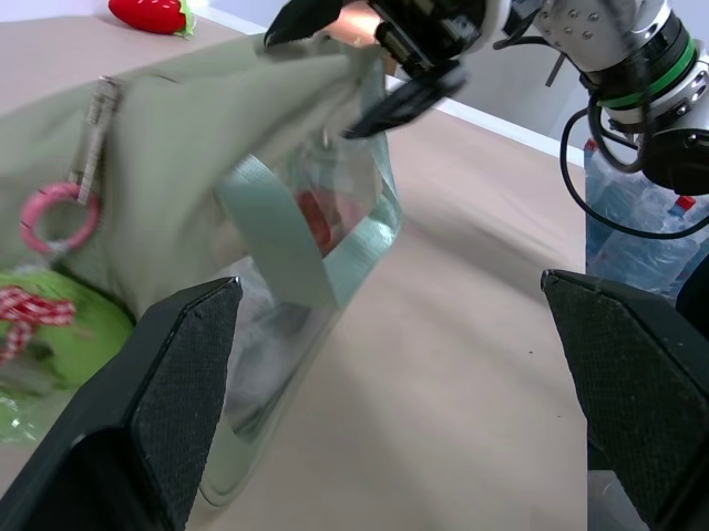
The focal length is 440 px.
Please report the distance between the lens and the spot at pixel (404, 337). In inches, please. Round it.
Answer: About 12 in.
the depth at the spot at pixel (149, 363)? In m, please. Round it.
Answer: Estimated at 0.06 m.
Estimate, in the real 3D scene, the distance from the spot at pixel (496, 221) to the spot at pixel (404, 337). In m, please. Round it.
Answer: Approximately 0.22 m.
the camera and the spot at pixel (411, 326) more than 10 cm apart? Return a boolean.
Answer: True
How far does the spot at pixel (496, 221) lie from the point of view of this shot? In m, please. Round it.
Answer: Approximately 0.46 m.
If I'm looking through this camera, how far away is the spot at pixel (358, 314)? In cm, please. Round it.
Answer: Roughly 30 cm.
